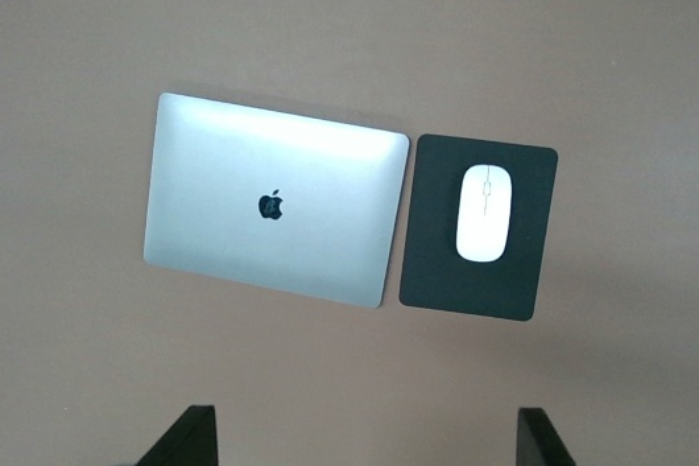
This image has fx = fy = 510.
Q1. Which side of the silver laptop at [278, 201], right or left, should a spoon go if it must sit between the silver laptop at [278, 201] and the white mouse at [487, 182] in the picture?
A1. right

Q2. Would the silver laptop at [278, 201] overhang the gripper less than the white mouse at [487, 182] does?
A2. no

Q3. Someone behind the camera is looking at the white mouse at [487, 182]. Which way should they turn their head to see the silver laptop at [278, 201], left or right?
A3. left

